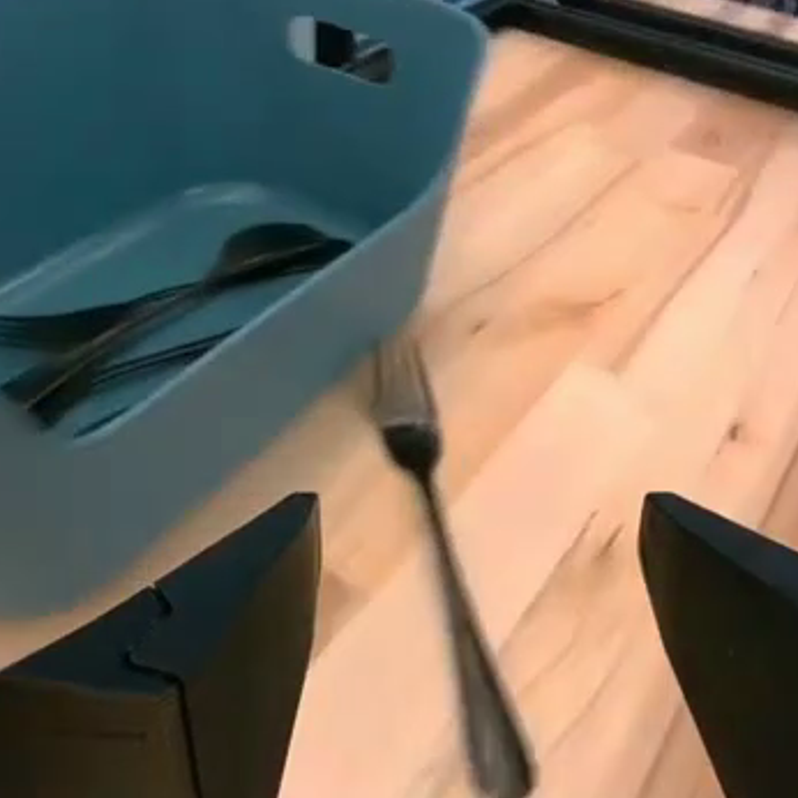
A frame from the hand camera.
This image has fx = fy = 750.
### How far from the tips of my gripper is the dark utensil @ (409, 425)? I need it in cm. Roughly is fine. Say it as you would aloud.
Eighteen centimetres.

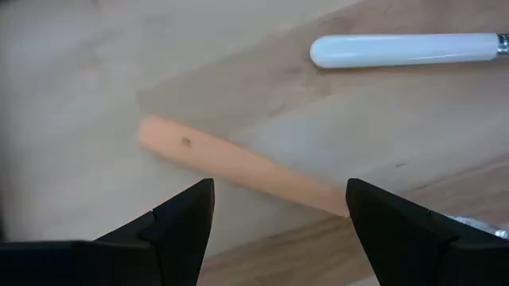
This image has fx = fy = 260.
### How far from the tips of my gripper is the white handle @ (358, 51)? I need it in cm. Roughly is fine. Say it as you would aloud.
Eight centimetres.

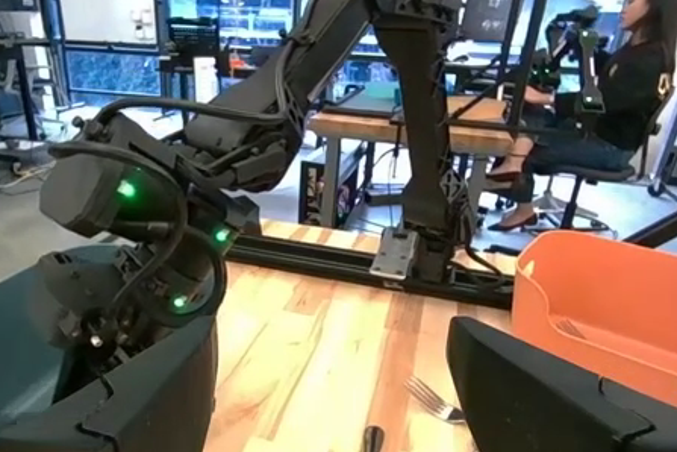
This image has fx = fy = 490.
### How far from the tips of my gripper is the silver fork @ (432, 402)? I need it in cm. Roughly is fine. Say it as you would aloud.
Forty-one centimetres.

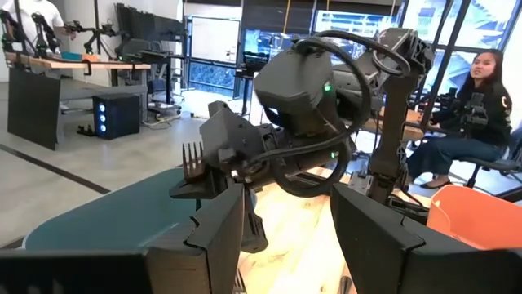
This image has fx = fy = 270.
### How far from the tips of my gripper is the dark fork @ (192, 167)? I need it in cm. Roughly is fine. Say it as you would aloud.
Twenty-two centimetres.

